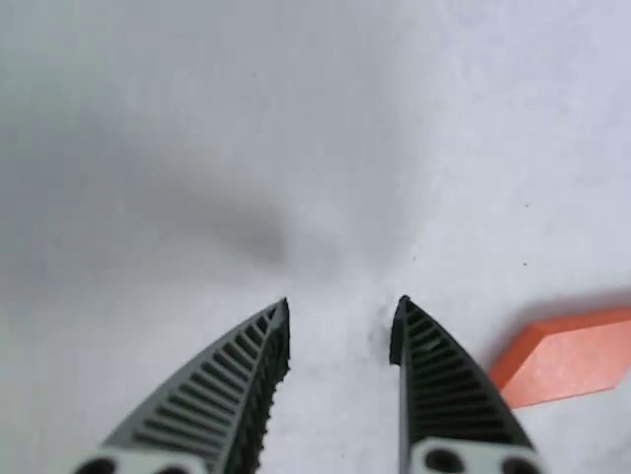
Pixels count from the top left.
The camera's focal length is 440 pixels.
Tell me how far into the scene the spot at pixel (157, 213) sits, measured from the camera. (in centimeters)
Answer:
around 13.1 cm
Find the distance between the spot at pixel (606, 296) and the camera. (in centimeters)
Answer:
around 15.4 cm
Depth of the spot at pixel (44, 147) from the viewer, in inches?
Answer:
around 4.9 in
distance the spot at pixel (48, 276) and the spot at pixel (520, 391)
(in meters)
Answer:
around 0.149 m
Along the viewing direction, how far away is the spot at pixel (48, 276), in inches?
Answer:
around 5.1 in
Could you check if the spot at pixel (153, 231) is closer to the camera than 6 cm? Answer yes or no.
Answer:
no
